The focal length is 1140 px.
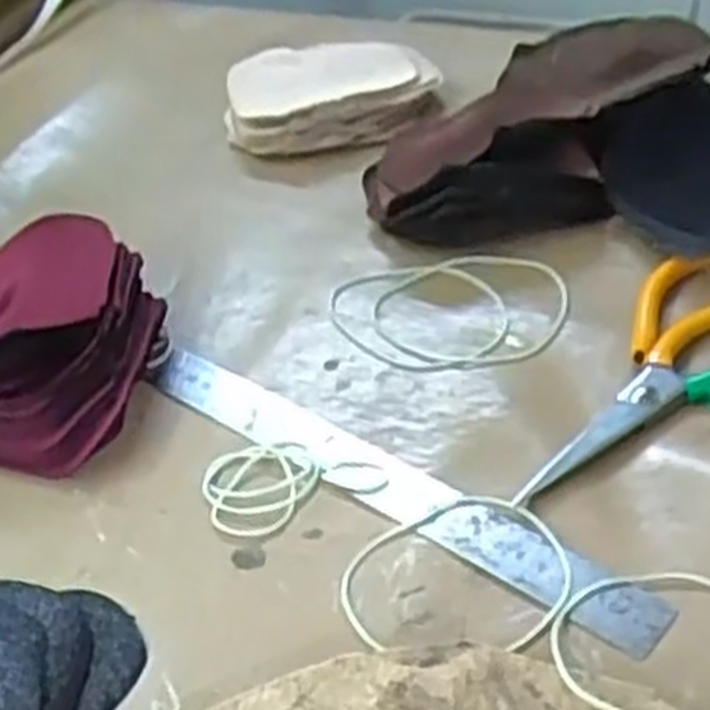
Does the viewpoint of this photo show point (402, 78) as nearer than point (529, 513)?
No

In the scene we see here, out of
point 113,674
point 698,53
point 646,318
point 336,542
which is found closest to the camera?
point 113,674

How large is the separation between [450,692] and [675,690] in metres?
0.077

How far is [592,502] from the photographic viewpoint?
0.429 m

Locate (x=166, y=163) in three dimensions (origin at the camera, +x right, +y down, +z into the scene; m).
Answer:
(-0.100, -0.101, 0.623)

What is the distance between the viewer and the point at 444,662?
36.6cm

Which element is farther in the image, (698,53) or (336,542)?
(698,53)

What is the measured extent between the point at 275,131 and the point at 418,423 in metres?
0.213

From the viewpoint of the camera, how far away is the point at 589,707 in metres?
0.346

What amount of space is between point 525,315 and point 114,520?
203mm

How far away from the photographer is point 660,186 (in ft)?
1.786

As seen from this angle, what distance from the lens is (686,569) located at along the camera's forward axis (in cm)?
40.1

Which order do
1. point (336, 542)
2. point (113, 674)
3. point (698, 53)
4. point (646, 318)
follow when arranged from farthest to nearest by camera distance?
1. point (698, 53)
2. point (646, 318)
3. point (336, 542)
4. point (113, 674)

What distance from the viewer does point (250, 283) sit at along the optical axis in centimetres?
55.4

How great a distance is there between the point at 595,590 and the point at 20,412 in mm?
237

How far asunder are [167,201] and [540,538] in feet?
0.920

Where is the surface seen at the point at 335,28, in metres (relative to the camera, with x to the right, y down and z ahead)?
(-0.012, -0.206, 0.746)

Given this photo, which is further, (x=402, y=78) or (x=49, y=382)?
(x=402, y=78)

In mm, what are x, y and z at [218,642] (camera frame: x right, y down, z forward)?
(-49, 102, 400)

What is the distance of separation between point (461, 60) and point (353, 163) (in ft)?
0.562

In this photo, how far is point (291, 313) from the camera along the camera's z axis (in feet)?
1.762

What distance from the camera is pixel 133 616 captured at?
1.347ft

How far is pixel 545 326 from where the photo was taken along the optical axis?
1.673 ft
